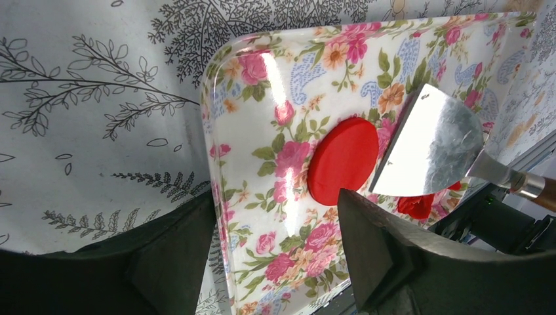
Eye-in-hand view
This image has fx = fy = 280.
[INFO] camera-to-floral board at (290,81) distance: 14.3 cm
[INFO] sideways offset of the floral board from fingertips: right by 0.8 cm
